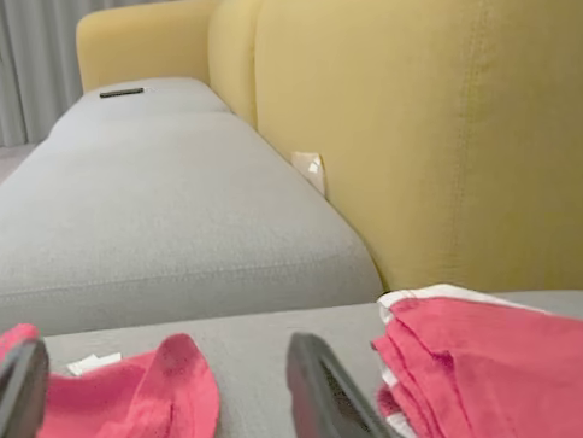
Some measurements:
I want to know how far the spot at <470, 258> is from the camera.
629 millimeters
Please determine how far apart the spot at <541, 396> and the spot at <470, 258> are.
362 millimeters
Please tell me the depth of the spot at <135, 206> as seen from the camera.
764 millimeters
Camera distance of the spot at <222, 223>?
716 millimeters
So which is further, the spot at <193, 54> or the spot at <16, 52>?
the spot at <16, 52>
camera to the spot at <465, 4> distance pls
583 millimeters
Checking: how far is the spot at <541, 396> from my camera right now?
275 millimeters
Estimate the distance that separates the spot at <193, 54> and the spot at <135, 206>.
2173 millimeters
